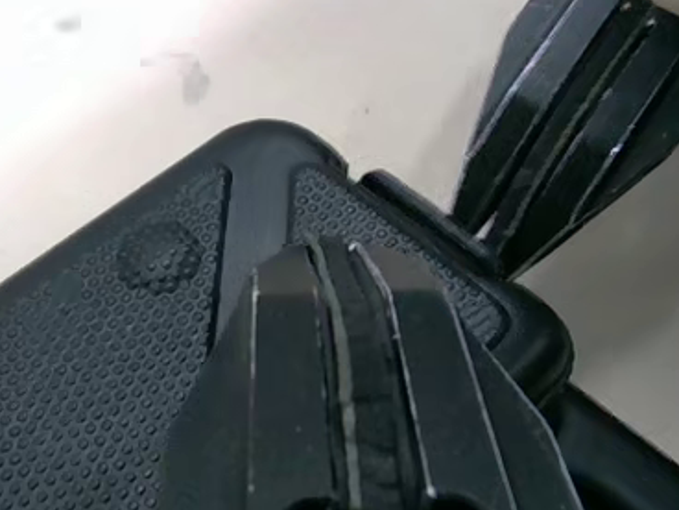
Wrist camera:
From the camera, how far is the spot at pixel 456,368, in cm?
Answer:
Roughly 6.6 centimetres.
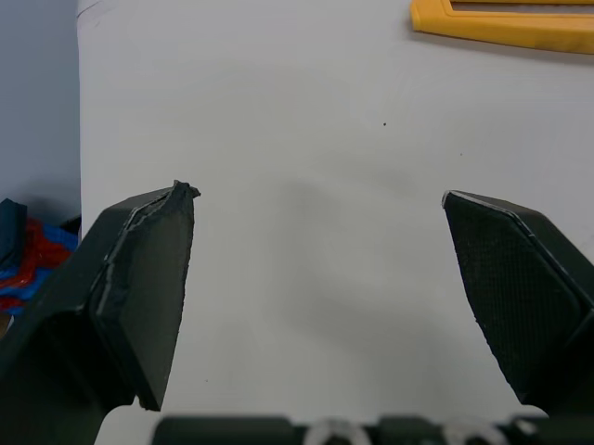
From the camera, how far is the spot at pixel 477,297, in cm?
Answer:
Roughly 8.1 centimetres.
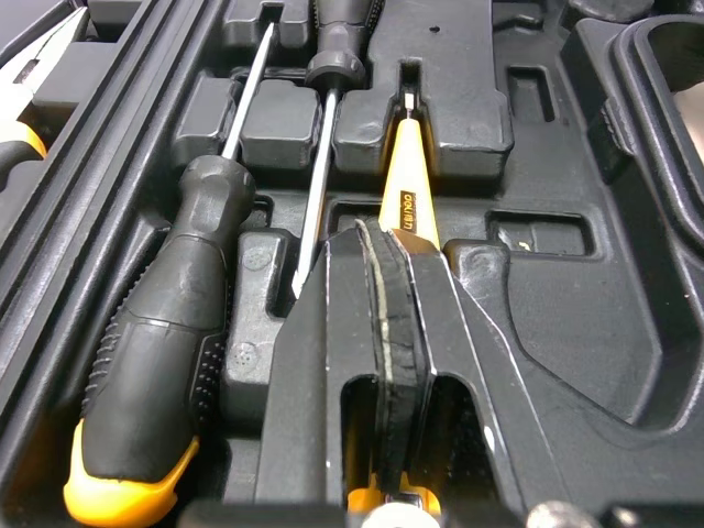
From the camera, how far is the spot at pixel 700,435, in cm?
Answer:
Roughly 7.8 centimetres.
